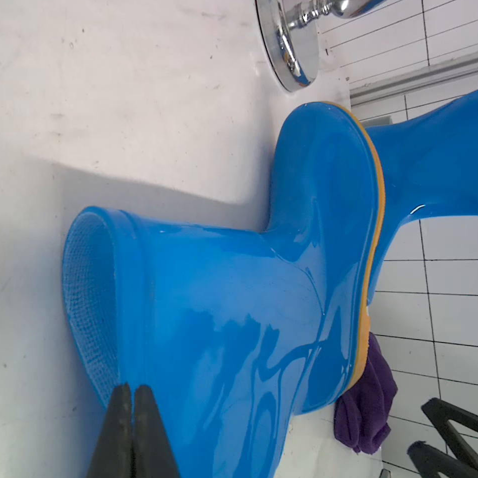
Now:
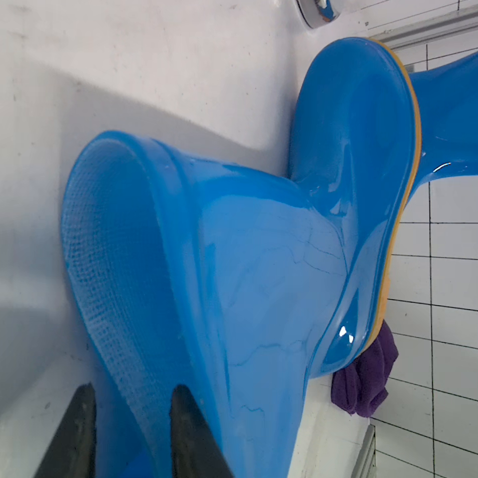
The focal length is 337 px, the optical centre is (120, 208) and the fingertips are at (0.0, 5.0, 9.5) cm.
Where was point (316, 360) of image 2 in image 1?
[299, 396]
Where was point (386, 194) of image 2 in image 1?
[355, 239]
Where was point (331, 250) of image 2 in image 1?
[302, 292]
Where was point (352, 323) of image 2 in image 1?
[335, 360]
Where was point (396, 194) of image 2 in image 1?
[365, 239]
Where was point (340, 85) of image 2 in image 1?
[306, 145]
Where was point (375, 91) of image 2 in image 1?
[337, 149]
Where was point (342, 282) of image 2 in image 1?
[318, 321]
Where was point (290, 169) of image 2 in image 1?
[269, 218]
